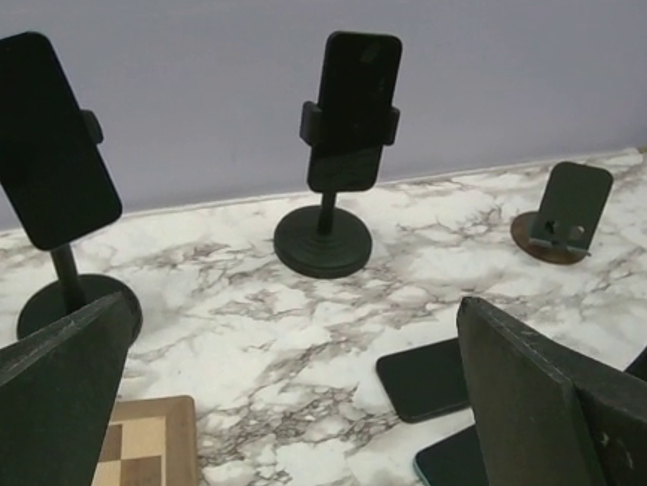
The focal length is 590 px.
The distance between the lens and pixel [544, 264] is 0.69 m.
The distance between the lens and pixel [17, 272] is 0.60 m.
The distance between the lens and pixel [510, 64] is 0.73 m.
